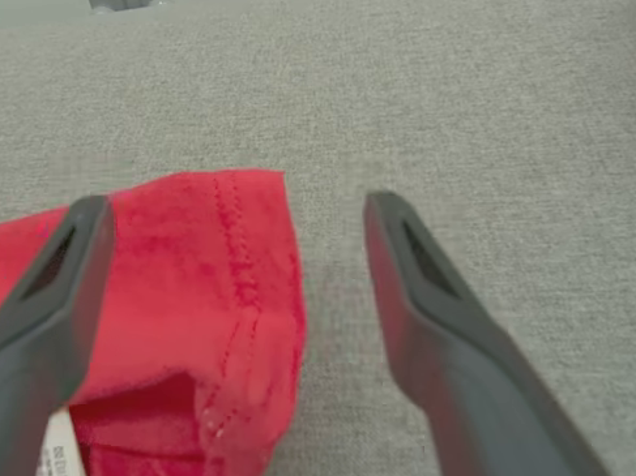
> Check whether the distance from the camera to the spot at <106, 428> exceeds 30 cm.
No
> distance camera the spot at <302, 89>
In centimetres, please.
26.9
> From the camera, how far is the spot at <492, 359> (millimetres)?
81
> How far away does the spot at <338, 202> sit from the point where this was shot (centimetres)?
22.0
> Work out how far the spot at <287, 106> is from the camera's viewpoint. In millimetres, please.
262
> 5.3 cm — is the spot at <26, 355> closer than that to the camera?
No
